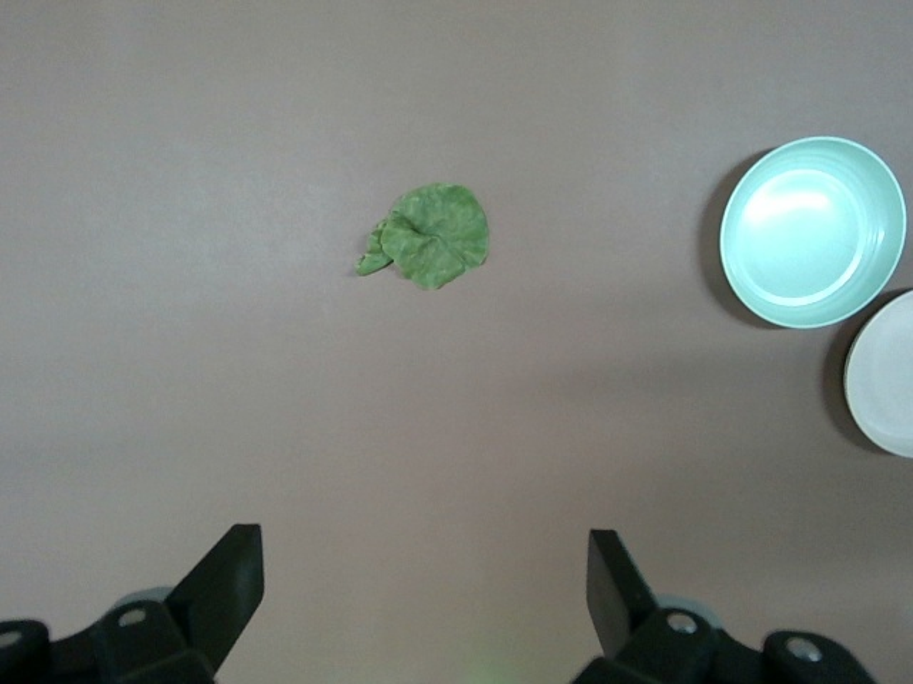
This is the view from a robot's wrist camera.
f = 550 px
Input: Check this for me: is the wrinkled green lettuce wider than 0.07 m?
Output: Yes.
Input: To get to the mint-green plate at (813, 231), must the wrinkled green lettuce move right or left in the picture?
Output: Right.
